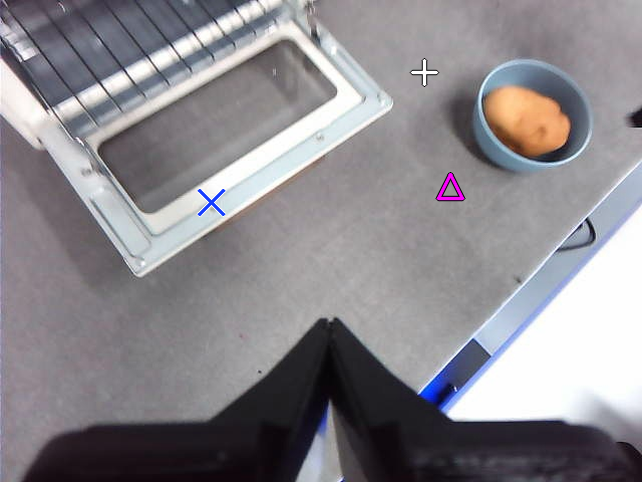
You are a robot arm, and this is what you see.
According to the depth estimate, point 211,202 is 40.4 centimeters from the camera.
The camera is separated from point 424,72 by 52.8 centimeters.
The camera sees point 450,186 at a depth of 48.8 centimeters.
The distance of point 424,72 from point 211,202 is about 29.6 centimeters.
